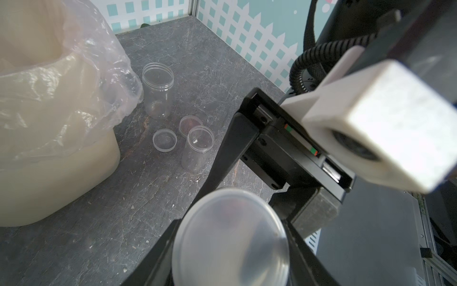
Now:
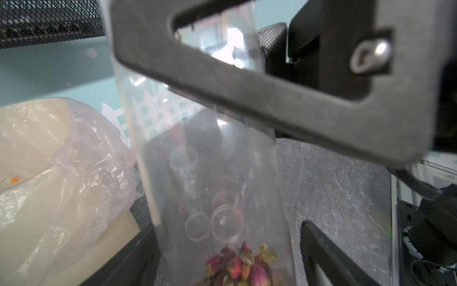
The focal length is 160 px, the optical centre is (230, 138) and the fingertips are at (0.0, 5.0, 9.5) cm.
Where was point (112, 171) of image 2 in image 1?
[126, 73]
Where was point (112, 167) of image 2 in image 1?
[126, 70]
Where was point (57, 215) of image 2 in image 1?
[79, 101]
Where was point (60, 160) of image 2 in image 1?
[79, 49]
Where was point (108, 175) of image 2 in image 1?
[123, 76]
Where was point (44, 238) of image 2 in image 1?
[70, 118]
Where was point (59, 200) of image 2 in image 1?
[79, 88]
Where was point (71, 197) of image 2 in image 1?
[95, 88]
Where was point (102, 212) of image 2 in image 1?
[117, 108]
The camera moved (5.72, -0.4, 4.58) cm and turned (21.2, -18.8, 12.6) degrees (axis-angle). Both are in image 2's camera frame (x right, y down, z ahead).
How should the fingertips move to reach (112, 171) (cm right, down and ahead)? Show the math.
Match in image 1: (126, 73)
Lens distortion: small
Corrected for the turn = (126, 73) rotated by (-21.2, 18.8, -12.6) degrees = (189, 154)
Disparity in x = 189 - 112 = 77 px
Pixels from centre = 189 - 230 = -41 px
Depth = (focal length * move right - pixels from centre * move ahead) / disparity = (160 * 5.72 - (-41) * 4.58) / 77 = (915.2 - (-187.78)) / 77 = 1102.98 / 77 = 14.3 cm
Right of the camera ≈ -10.6 cm
Down from the camera ≈ 2.7 cm
Offset = (right, down, depth) - fingertips = (-10.6, 2.7, 14.3) - (0.0, 5.0, 9.5) = (-10.6, -2.3, 4.8) cm
Between the fingers? no
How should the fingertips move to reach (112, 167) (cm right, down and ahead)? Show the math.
Match in image 1: (126, 70)
Lens distortion: small
Corrected for the turn = (126, 70) rotated by (-21.2, 18.8, -12.6) degrees = (189, 152)
Disparity in x = 189 - 112 = 77 px
Pixels from centre = 189 - 230 = -41 px
Depth = (focal length * move right - pixels from centre * move ahead) / disparity = (160 * 5.72 - (-41) * 4.58) / 77 = (915.2 - (-187.78)) / 77 = 1102.98 / 77 = 14.3 cm
Right of the camera ≈ -10.7 cm
Down from the camera ≈ 2.4 cm
Offset = (right, down, depth) - fingertips = (-10.7, 2.4, 14.3) - (0.0, 5.0, 9.5) = (-10.7, -2.6, 4.8) cm
Between the fingers? no
